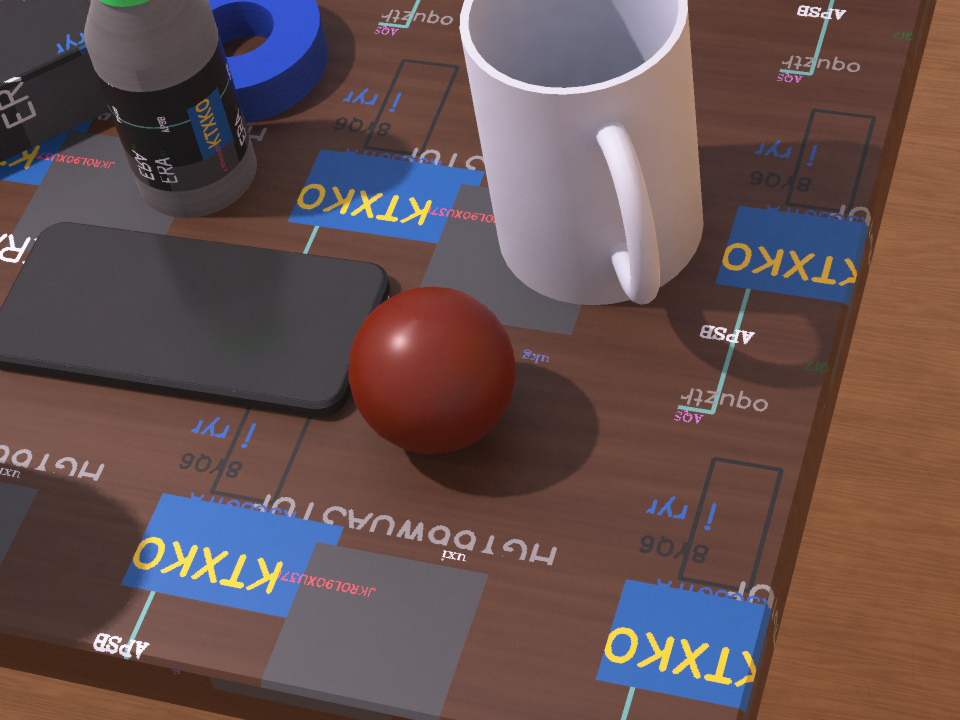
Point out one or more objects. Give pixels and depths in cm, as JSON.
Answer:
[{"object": "mug", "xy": [587, 141], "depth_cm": 72.0}]

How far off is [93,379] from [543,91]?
0.20 meters

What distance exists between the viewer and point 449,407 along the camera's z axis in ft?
2.35

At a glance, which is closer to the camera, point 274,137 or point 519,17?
point 519,17

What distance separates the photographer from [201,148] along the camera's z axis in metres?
0.81

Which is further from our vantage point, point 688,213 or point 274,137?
point 274,137

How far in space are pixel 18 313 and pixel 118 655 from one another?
0.502ft

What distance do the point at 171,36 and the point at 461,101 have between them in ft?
0.44

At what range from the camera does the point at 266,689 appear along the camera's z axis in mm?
707

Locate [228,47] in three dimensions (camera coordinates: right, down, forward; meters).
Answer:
(-0.103, -0.128, 0.896)

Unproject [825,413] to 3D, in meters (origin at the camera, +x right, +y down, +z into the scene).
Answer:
(0.120, 0.019, 0.756)

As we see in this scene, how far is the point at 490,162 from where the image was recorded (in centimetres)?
75.8

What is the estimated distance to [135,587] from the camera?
735 mm

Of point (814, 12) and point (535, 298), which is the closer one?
point (535, 298)

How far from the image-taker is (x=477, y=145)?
0.84m

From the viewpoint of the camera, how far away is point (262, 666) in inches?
27.94

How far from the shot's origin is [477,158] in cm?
83.9

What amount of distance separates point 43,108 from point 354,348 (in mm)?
208
